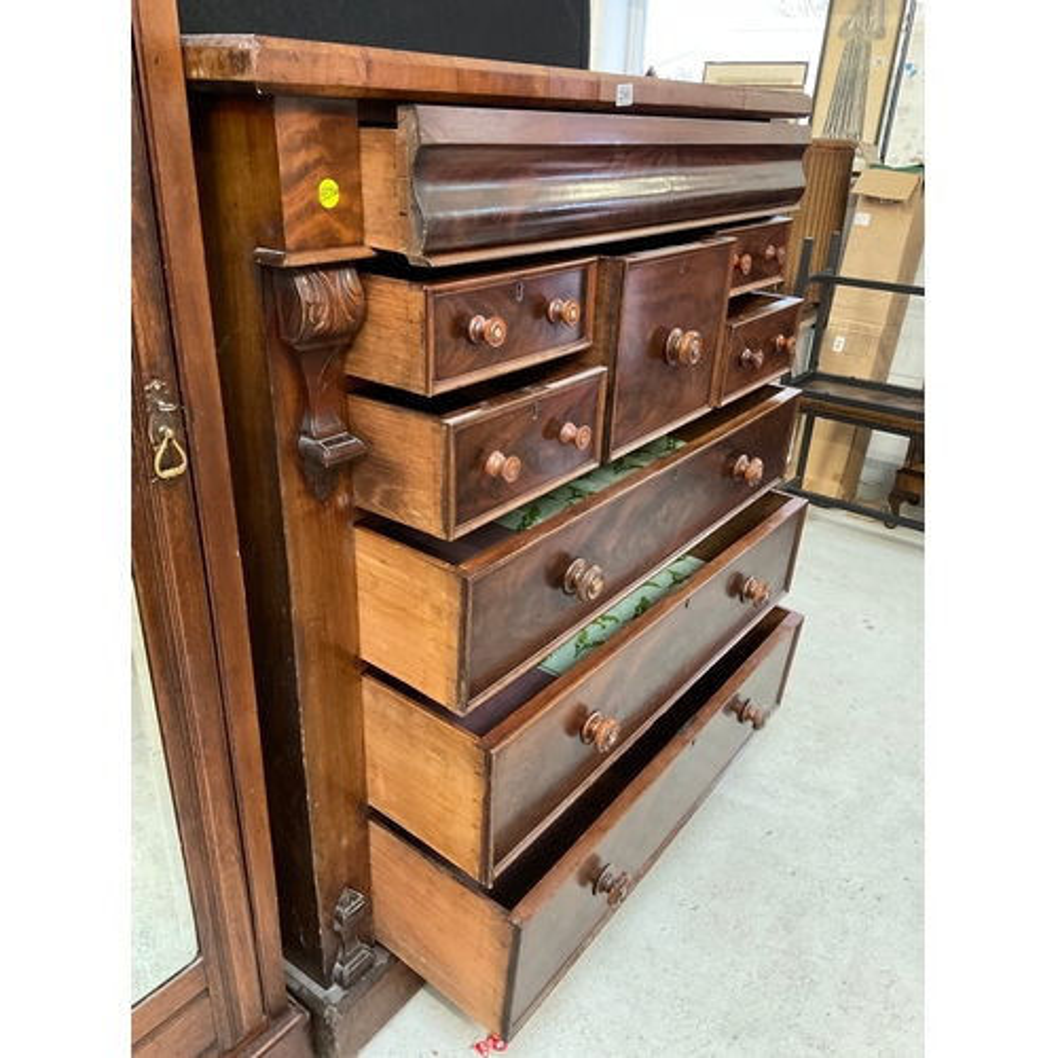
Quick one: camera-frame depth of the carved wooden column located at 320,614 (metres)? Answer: 1.56 m
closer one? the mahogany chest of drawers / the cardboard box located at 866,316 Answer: The mahogany chest of drawers
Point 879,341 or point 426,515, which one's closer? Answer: Point 426,515
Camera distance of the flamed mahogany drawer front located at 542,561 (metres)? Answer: 1.62 m
